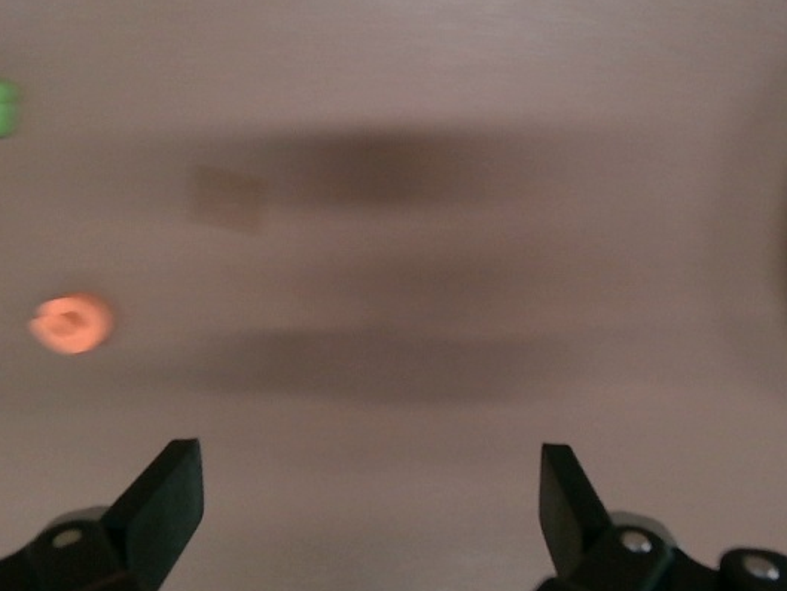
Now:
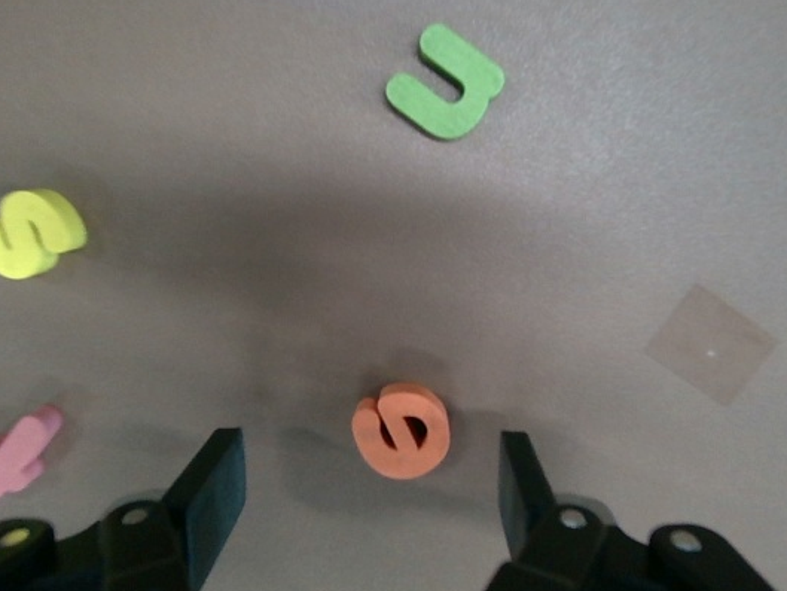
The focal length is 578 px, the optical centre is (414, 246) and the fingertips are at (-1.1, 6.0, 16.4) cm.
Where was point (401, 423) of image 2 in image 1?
[61, 318]
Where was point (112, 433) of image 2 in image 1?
out of view
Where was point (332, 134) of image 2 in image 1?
out of view
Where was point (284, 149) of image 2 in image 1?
out of view
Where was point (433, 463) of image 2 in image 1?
[94, 336]
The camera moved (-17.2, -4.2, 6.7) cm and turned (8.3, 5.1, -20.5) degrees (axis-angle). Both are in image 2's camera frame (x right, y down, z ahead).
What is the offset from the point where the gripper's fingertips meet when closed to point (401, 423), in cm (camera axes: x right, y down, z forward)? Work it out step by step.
In image 1: (61, 318)
Lens distortion: small
With the camera's turn undone = (61, 318) rotated by (-8.3, -5.1, 20.5) degrees = (-37, 261)
Disparity in x = -37 - 401 = -438 px
Pixels from centre = -37 - 414 = -451 px
Depth = (focal length · move right - pixels from centre · move ahead) / disparity = (578 · (-17.2) - (-451) · 6.7) / (-438) = (-9941.6 - (-3021.7)) / (-438) = -6919.9 / (-438) = 15.8 cm
Right of the camera = (x - centre x) · depth / focal length = (401 - 414) · 15.8 / 578 = -0.4 cm
Down from the camera = (y - centre y) · depth / focal length = (423 - 246) · 15.8 / 578 = 4.8 cm
Offset = (right, down, depth) - fingertips = (-0.4, 4.8, 15.8) - (-1.1, 6.0, 16.4) = (0.7, -1.2, -0.6) cm
If I closed now, would that point be between the fingertips? maybe
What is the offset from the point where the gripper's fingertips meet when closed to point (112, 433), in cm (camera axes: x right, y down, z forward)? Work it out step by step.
In image 1: out of view, so can't triangulate
Depth ≈ 16.7 cm
Right of the camera = (x - centre x) · depth / focal length = (112 - 414) · 16.7 / 578 = -8.7 cm
Down from the camera = (y - centre y) · depth / focal length = (433 - 246) · 16.7 / 578 = 5.4 cm
Offset = (right, down, depth) - fingertips = (-8.7, 5.4, 16.7) - (-1.1, 6.0, 16.4) = (-7.6, -0.6, 0.3) cm
If I closed now, would that point be between the fingertips? no
